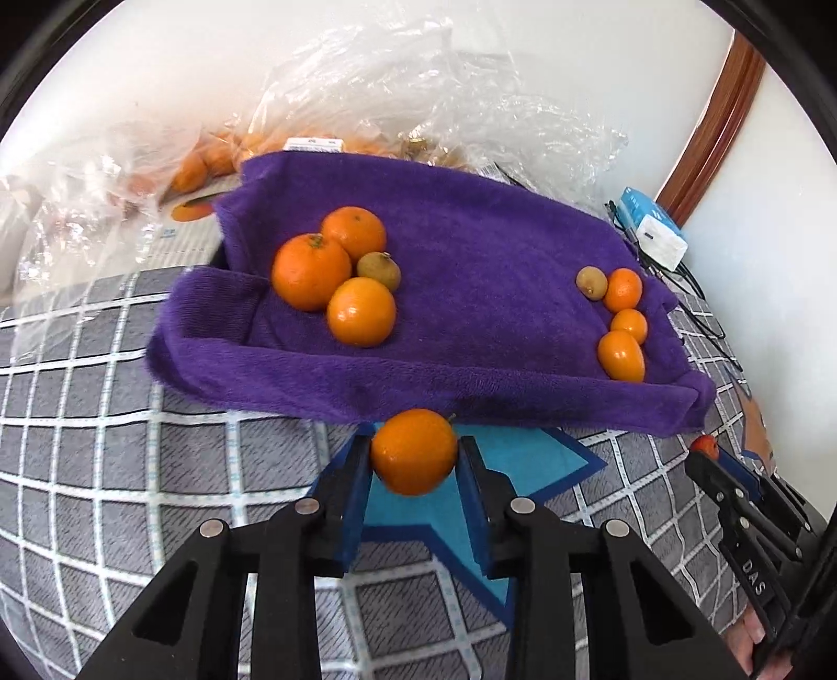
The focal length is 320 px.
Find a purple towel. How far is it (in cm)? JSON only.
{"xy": [470, 251], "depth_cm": 22.9}
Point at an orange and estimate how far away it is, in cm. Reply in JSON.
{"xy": [413, 451], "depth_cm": 10.4}
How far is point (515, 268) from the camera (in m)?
0.230
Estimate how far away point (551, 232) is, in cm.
27.1
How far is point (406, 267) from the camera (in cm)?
20.2
